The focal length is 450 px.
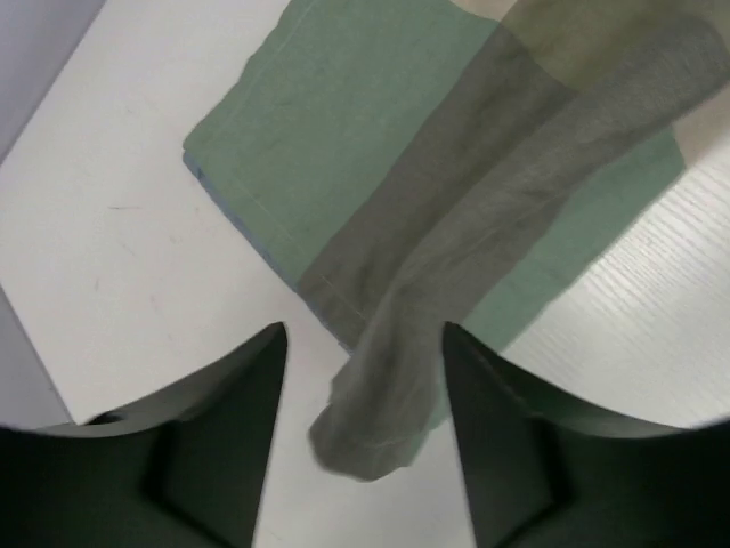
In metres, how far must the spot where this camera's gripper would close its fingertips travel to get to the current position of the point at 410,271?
0.13

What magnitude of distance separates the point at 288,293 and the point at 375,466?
0.443ft

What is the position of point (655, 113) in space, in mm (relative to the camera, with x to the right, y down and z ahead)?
(149, -87, 229)

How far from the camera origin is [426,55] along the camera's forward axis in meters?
0.30

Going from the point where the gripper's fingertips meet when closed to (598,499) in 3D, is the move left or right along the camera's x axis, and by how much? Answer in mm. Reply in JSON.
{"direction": "right", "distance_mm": 30}

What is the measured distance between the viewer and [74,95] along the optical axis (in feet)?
1.48

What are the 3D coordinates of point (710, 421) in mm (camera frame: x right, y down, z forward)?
(176, 72, 227)

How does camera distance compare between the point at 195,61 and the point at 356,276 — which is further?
the point at 195,61

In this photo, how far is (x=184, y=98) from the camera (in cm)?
38.9

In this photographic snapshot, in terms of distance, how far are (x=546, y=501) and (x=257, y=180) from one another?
32.5cm

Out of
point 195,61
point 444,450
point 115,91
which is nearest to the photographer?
point 444,450

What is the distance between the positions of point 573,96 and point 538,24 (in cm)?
5.2

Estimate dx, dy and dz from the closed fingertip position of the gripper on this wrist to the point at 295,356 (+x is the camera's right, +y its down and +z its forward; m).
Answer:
(-0.051, 0.038, 0.177)

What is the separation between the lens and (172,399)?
8.3 centimetres

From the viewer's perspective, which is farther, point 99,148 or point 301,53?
point 99,148

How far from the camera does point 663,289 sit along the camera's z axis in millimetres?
239

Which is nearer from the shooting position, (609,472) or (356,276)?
(609,472)

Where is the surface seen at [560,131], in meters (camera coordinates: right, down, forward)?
(0.107, -0.083, 0.247)

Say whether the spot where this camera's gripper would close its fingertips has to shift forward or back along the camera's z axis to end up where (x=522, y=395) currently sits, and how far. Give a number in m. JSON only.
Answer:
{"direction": "back", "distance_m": 0.065}

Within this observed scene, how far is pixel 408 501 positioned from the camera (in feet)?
0.94

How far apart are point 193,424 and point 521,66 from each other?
278mm

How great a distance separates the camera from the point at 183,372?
0.37 meters

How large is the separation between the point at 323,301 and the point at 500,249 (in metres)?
0.13

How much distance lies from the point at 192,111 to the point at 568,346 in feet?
1.14

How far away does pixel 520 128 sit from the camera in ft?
0.87

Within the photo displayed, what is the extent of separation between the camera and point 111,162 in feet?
1.38

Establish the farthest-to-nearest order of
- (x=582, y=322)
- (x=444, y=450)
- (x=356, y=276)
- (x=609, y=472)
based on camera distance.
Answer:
(x=356, y=276), (x=444, y=450), (x=582, y=322), (x=609, y=472)
